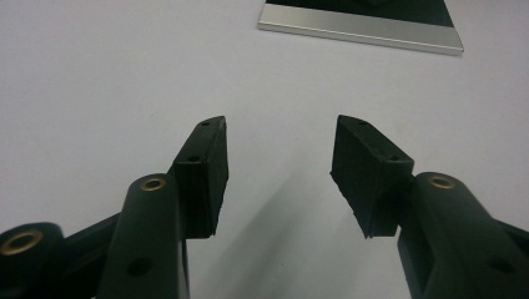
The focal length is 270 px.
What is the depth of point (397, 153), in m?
0.079
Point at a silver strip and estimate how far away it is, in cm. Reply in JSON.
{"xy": [424, 37], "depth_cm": 21.8}
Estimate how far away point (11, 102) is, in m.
0.166
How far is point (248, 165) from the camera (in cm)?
14.7
